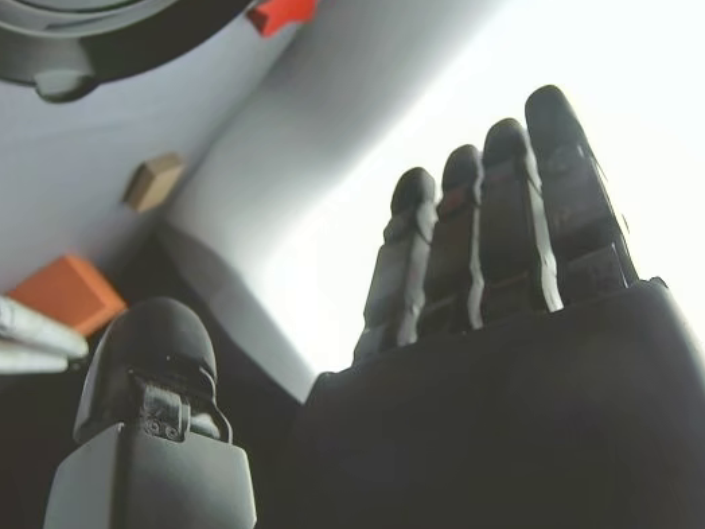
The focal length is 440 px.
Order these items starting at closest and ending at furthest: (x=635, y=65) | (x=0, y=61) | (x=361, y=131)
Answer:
(x=0, y=61)
(x=635, y=65)
(x=361, y=131)

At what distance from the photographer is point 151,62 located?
0.773 ft

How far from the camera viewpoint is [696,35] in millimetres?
248

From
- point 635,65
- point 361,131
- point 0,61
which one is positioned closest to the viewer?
point 0,61

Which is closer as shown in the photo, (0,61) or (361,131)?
(0,61)

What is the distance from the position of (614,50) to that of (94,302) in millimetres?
471

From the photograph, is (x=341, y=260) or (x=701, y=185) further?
(x=341, y=260)

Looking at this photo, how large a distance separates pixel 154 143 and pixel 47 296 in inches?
7.13

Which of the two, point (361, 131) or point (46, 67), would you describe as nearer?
point (46, 67)

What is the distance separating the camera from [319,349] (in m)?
0.517

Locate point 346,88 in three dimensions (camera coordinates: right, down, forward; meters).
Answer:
(-0.004, -0.141, 0.358)

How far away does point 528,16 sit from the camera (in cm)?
28.0

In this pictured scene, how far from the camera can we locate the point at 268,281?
501 mm

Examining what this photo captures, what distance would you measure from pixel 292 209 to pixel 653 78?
31.4cm

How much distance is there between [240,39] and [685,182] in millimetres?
325

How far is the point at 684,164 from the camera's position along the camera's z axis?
283 mm

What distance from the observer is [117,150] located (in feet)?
1.093

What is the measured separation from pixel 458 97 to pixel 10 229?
32.5cm

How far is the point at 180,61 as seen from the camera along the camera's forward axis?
11.32 inches

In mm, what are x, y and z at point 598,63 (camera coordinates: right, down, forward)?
(163, -134, 276)

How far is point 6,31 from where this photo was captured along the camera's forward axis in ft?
0.598

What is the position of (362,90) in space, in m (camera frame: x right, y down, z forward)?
(0.008, -0.138, 0.354)

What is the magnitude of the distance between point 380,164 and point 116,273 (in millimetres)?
408
